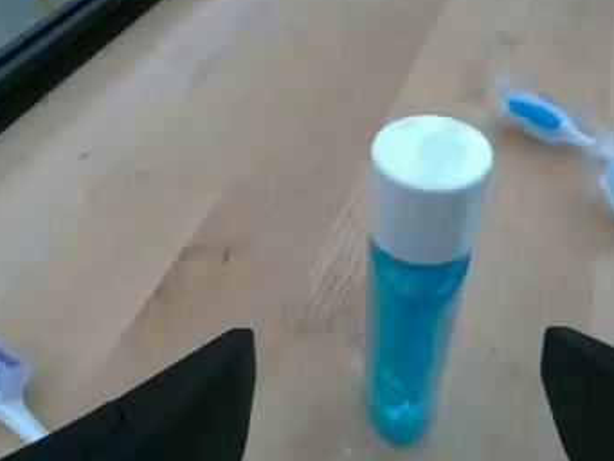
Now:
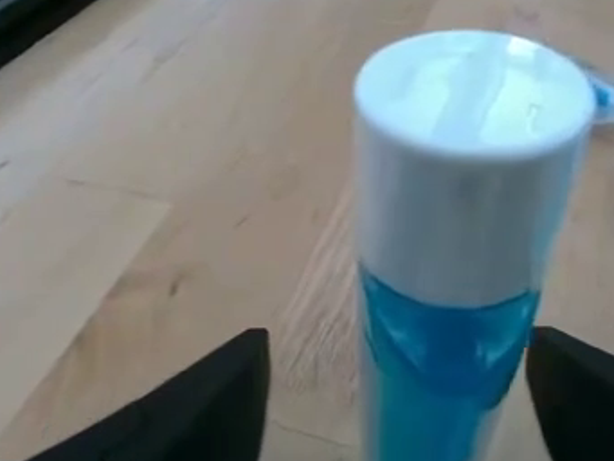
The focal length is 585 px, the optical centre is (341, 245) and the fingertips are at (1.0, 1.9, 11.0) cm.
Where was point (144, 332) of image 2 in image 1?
[205, 289]
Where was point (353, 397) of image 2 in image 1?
[359, 336]
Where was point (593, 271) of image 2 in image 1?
[542, 253]
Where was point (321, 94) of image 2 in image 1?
[337, 106]
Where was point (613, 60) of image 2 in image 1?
[574, 86]
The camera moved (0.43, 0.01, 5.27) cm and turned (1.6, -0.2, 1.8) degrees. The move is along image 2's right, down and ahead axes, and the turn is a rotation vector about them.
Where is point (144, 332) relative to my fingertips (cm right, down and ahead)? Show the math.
Match in image 1: (205, 289)
Lens distortion: small
With the camera's turn undone = (205, 289) rotated by (-1.6, 0.2, -1.8) degrees = (209, 310)
Shift in x = 209 - 144 = 65 px
Pixels from centre = 209 - 341 = -132 px
Depth = (focal length * move right - pixels from centre * move ahead) / shift = (585 * 0.43 - (-132) * 5.27) / 65 = (251.55 - (-695.64)) / 65 = 947.19 / 65 = 14.6 cm
Right of the camera = (x - centre x) * depth / focal length = (144 - 341) * 14.6 / 585 = -4.9 cm
Down from the camera = (y - centre y) * depth / focal length = (332 - 245) * 14.6 / 585 = 2.2 cm
Offset = (right, down, depth) - fingertips = (-4.9, 2.2, 14.6) - (1.0, 1.9, 11.0) = (-5.9, 0.3, 3.6) cm
Between the fingers? no
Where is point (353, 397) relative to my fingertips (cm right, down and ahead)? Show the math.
Match in image 1: (359, 336)
Lens distortion: small
With the camera's turn undone = (359, 336) rotated by (-1.6, 0.2, -1.8) degrees = (364, 352)
Shift in y = 352 - 397 = -45 px
Pixels from centre = 352 - 245 = 107 px
Depth = (focal length * move down - pixels from centre * move ahead) / shift = (585 * 0.01 - 107 * 5.27) / (-45) = (5.85 - 563.89) / (-45) = -558.04 / (-45) = 12.4 cm
Right of the camera = (x - centre x) * depth / focal length = (353 - 341) * 12.4 / 585 = 0.3 cm
Down from the camera = (y - centre y) * depth / focal length = (397 - 245) * 12.4 / 585 = 3.2 cm
Offset = (right, down, depth) - fingertips = (0.3, 3.2, 12.4) - (1.0, 1.9, 11.0) = (-0.7, 1.3, 1.4) cm
Between the fingers? maybe
